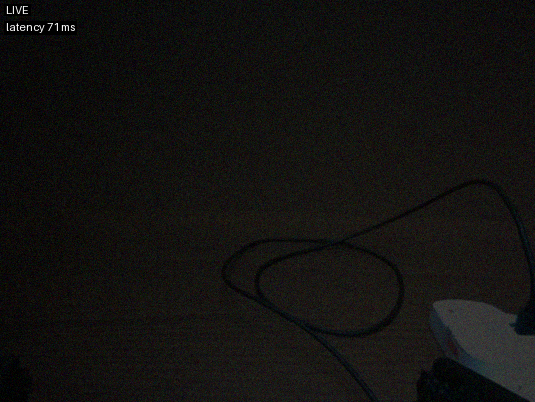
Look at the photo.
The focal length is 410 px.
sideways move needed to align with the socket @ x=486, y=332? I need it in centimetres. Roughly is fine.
19 to the right

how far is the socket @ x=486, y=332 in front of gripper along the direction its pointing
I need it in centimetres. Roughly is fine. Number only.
17

